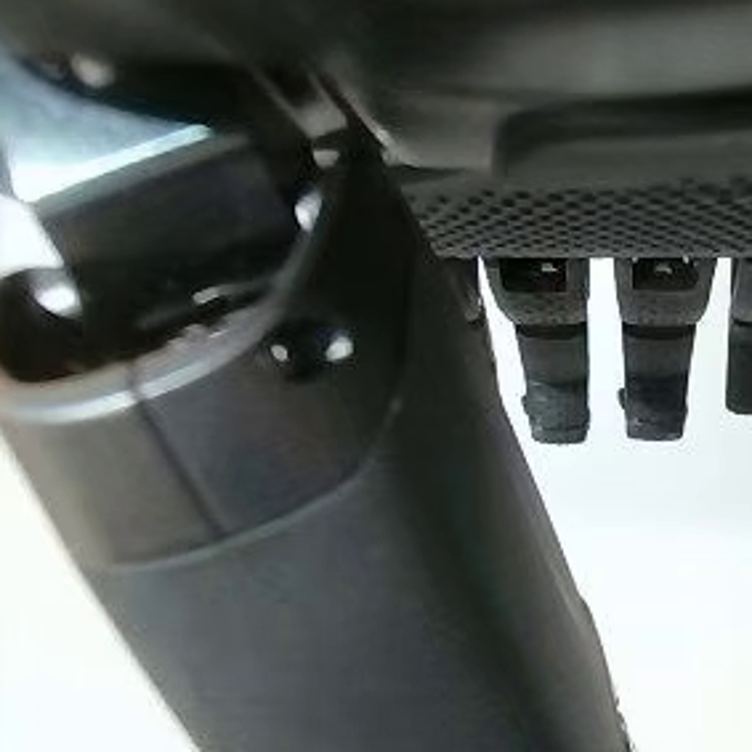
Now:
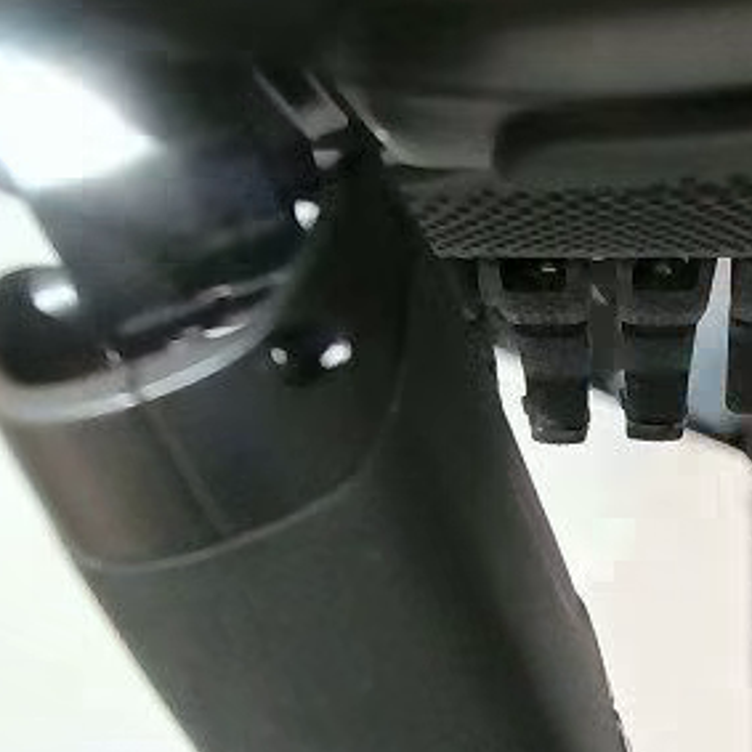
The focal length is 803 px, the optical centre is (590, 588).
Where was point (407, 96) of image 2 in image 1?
on the gripper
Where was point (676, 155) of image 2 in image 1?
on the gripper
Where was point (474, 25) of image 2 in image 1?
on the gripper
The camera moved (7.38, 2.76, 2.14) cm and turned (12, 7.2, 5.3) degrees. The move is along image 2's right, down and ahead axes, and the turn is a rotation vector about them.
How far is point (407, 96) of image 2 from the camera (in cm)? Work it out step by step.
In image 1: it moves with the camera, so can't triangulate
Depth by eye ≈ 5.2 cm
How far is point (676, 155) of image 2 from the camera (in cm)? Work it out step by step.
In image 1: it moves with the camera, so can't triangulate
Depth by eye ≈ 6.4 cm
